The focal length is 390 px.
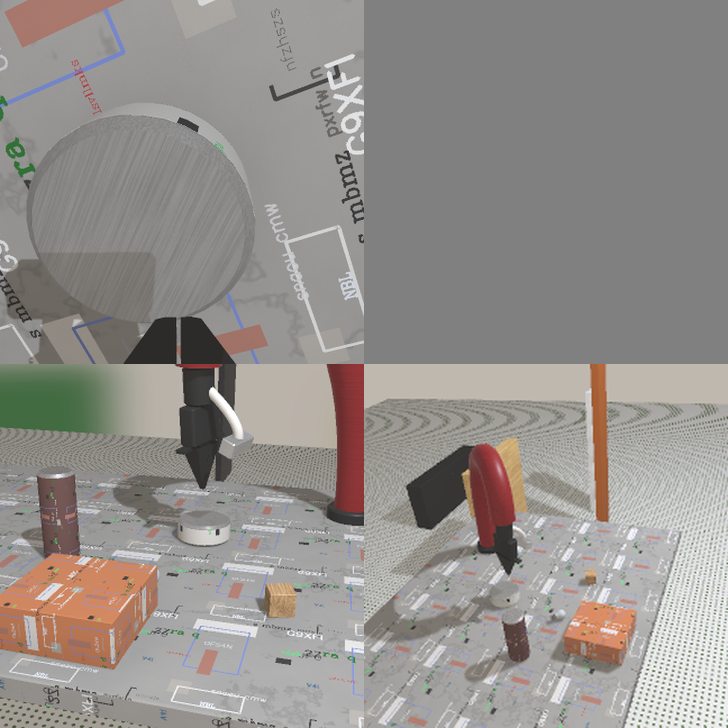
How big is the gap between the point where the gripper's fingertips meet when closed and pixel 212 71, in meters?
0.101

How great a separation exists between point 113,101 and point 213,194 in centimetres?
6.0

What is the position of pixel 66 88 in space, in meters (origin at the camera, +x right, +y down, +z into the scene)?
(-0.047, -0.038, 0.158)

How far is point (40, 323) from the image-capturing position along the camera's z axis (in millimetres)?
203

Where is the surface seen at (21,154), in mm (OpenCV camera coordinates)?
(-70, -12, 170)

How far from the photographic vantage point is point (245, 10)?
5.59 inches

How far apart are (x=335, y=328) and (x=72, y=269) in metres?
0.129

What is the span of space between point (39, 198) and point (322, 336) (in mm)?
148

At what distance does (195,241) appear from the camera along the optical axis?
0.452 ft

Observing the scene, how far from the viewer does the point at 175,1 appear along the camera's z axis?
0.469 ft

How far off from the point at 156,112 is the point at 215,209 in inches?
1.57

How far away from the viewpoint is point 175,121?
0.425ft

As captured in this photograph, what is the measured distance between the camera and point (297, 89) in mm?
150

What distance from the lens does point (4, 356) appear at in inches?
8.38

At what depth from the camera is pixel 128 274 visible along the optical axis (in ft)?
0.476

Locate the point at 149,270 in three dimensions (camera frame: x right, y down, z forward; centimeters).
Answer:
(-1.2, 3.3, 14.4)

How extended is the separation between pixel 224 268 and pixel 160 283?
0.025 meters

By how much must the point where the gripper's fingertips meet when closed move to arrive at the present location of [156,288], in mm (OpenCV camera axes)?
(-9, 11, 65)

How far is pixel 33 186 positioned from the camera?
13.8 cm

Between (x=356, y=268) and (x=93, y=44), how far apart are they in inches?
5.87
